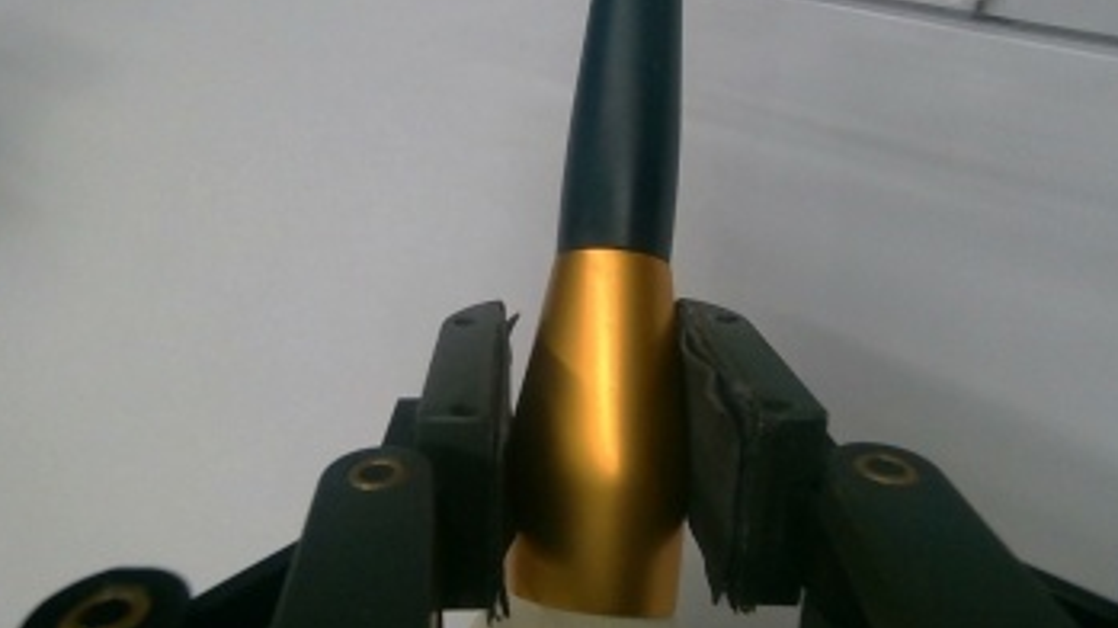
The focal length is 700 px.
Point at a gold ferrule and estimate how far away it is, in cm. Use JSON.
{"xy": [594, 450], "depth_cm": 7.4}
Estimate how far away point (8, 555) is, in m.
0.214
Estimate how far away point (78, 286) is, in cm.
25.1
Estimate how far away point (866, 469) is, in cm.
6.3
